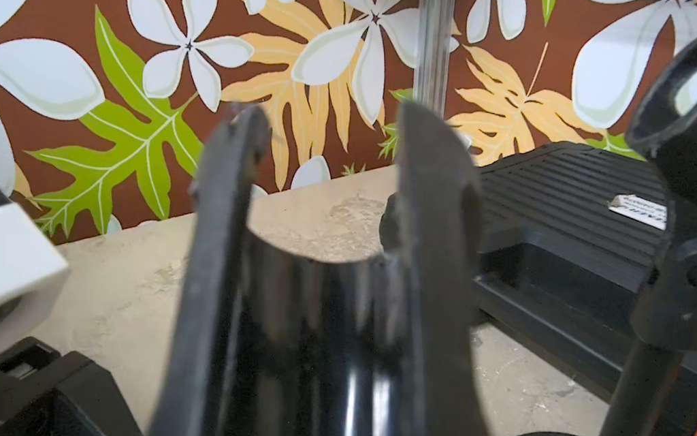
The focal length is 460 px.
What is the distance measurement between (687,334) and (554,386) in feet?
0.595

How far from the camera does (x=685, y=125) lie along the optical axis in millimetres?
130

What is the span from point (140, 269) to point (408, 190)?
463 millimetres

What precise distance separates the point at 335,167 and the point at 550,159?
0.339 m

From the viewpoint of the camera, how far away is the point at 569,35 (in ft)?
1.886

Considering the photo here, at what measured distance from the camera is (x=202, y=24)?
1.879 ft

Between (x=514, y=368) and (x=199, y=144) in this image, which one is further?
(x=199, y=144)

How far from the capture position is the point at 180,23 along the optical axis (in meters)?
0.559

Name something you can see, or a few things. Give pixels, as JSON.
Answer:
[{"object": "microphone clip", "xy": [312, 358]}]

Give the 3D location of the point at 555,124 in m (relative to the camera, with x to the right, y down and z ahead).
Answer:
(0.259, -0.106, 0.610)

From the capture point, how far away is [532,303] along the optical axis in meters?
0.324

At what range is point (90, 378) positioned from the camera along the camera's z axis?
16.0 cm

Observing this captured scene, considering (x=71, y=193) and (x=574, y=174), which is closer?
(x=574, y=174)

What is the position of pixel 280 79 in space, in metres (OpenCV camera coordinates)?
(-0.096, -0.173, 0.648)

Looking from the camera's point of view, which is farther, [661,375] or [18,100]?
[18,100]

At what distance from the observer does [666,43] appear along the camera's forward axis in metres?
0.490

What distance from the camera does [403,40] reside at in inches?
28.95

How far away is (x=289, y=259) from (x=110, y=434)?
13.0 cm
